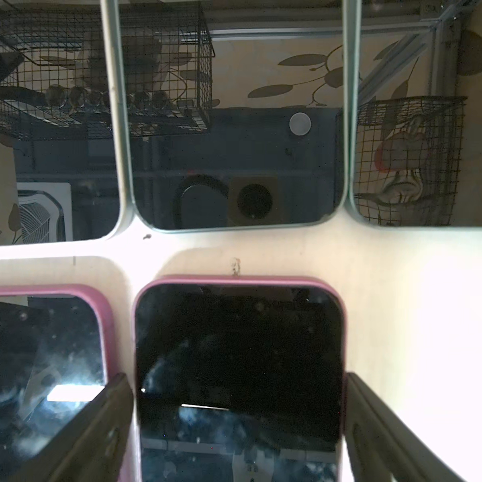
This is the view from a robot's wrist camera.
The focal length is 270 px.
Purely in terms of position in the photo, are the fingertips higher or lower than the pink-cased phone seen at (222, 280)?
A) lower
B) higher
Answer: A) lower
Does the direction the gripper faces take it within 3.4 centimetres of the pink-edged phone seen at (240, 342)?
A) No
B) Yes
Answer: B) Yes
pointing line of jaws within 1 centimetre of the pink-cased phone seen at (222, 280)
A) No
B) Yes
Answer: A) No
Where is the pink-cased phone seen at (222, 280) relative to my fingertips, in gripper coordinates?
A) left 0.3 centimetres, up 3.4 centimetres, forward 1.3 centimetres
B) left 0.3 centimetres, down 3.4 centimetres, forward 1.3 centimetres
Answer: A) left 0.3 centimetres, up 3.4 centimetres, forward 1.3 centimetres
